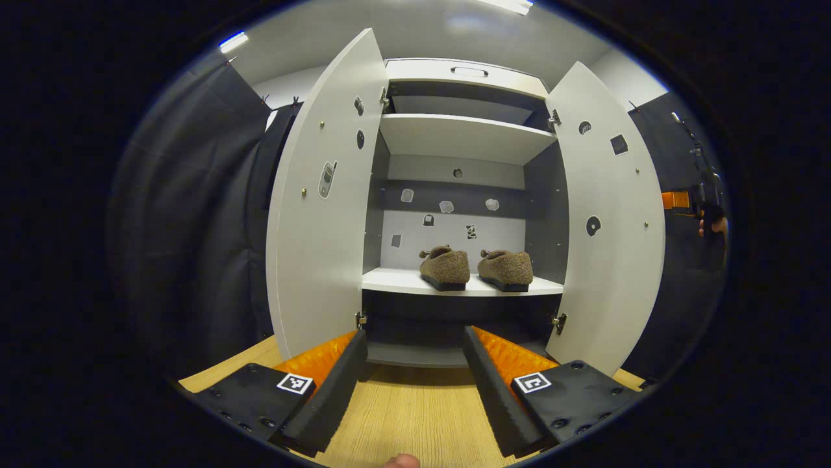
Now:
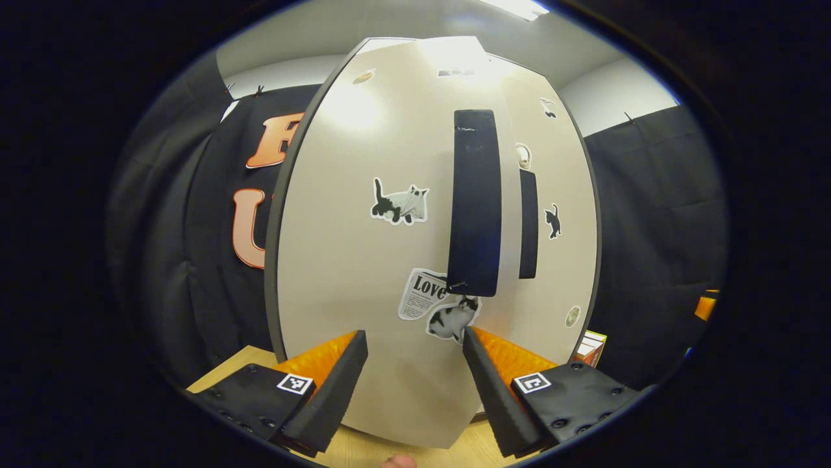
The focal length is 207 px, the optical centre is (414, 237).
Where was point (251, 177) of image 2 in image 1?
hidden
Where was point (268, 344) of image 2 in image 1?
hidden
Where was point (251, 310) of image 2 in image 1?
hidden
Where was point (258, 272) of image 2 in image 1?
hidden
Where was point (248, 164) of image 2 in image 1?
hidden
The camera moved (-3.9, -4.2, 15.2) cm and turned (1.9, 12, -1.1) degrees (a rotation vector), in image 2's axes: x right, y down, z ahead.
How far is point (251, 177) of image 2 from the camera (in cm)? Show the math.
In image 1: hidden, so can't triangulate
Estimated depth ~ 61.1 cm
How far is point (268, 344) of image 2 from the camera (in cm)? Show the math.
In image 1: hidden, so can't triangulate
Estimated depth ~ 61.3 cm
